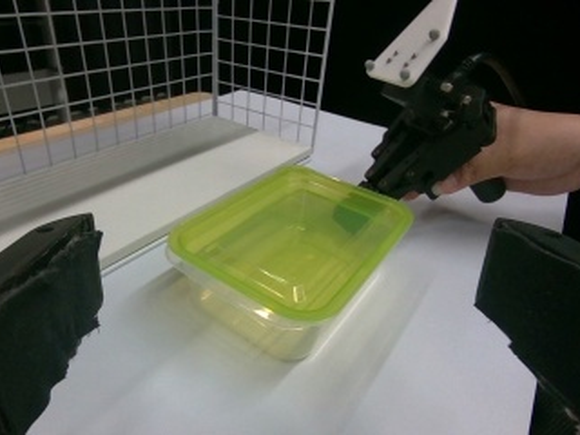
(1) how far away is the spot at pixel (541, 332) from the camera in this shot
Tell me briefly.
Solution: I'd estimate 80 millimeters.
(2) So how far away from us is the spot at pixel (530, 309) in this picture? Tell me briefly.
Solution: It's about 82 millimeters away.
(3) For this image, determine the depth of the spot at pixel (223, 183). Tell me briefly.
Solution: 366 millimeters or so.
